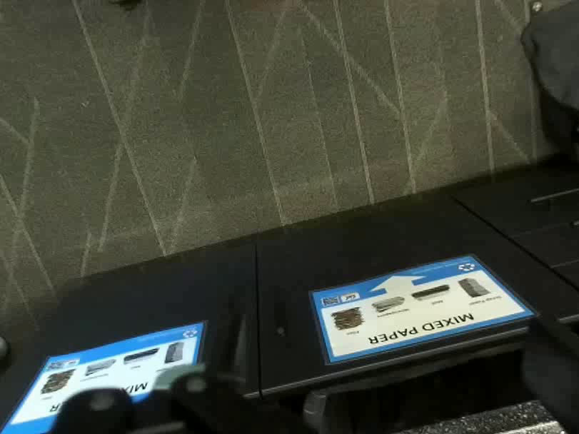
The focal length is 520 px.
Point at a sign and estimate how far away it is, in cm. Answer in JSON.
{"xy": [442, 298], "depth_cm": 78.7}
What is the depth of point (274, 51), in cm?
116.4
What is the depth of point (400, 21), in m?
1.163
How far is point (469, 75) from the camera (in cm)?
121.9
